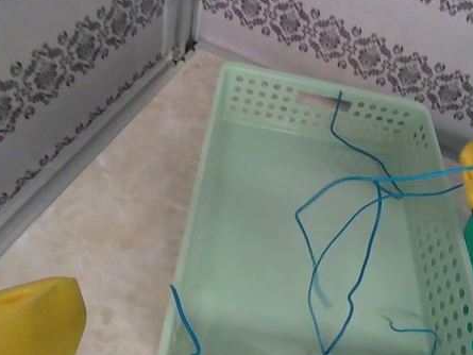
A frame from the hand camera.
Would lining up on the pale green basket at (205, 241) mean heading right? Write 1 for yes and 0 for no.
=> 0
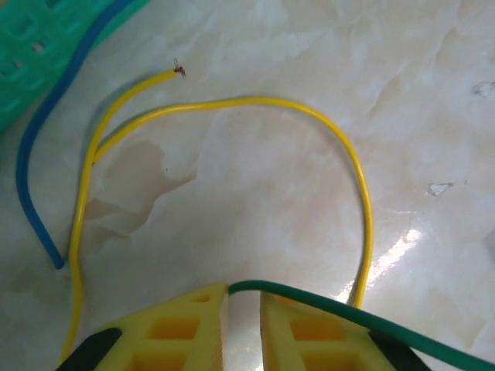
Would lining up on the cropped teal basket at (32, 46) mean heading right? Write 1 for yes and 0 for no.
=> 0
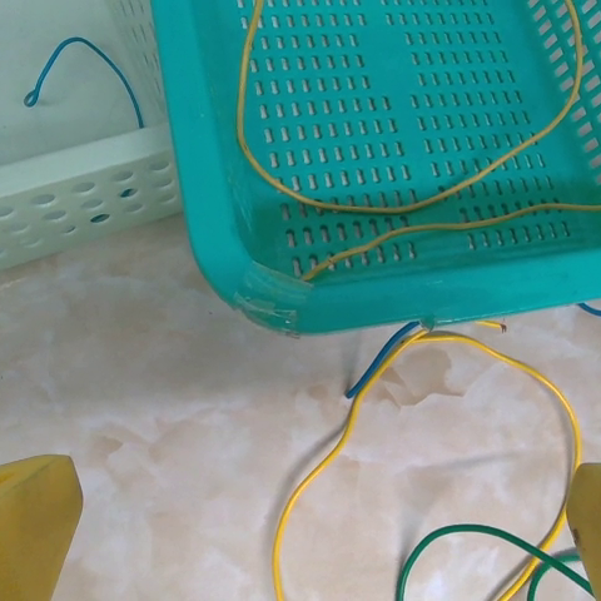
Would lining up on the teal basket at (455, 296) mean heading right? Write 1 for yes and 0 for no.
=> 1
